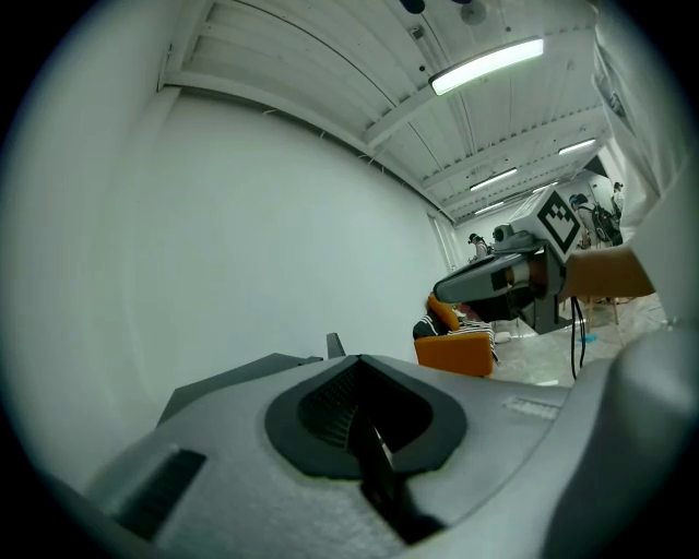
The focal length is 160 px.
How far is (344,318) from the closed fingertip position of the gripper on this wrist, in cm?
91.2

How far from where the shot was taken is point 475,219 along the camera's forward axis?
4.963 meters

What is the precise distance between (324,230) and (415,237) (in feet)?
5.449

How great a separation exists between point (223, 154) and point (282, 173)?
0.401 metres

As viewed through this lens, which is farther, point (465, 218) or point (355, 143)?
point (465, 218)

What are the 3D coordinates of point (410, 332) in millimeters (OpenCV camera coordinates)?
(552, 520, 1481)

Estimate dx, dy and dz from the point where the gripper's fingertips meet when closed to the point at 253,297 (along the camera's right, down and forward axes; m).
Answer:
(-0.446, 0.034, 0.560)

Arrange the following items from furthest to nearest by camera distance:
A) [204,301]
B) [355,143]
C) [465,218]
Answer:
[465,218] → [355,143] → [204,301]

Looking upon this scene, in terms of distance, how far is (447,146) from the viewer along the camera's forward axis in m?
2.015

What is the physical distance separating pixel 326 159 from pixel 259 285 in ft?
4.389

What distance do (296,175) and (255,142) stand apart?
0.396m

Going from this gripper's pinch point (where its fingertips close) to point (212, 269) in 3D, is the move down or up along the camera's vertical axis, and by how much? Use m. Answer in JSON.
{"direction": "up", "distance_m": 0.091}

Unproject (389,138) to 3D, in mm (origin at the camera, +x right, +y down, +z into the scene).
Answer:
(492, -1858, 1765)

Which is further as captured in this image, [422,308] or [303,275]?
[422,308]

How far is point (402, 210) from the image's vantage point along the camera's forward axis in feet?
7.350

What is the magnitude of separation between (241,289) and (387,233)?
57.60 inches

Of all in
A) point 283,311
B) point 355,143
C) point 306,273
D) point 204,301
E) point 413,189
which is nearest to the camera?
point 204,301

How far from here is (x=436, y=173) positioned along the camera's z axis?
2.734 meters

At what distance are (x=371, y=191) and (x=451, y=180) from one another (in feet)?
8.634

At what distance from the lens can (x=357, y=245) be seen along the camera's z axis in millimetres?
1294

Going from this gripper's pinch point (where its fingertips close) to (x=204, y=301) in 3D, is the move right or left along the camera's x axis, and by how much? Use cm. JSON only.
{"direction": "left", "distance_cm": 59.1}

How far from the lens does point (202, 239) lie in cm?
56.5

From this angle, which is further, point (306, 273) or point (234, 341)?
point (306, 273)

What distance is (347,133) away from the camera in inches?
55.76

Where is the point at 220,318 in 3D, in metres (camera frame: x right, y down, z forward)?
(-0.527, 0.161, 0.546)

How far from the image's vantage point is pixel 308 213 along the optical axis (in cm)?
103.3

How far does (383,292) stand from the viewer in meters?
1.354
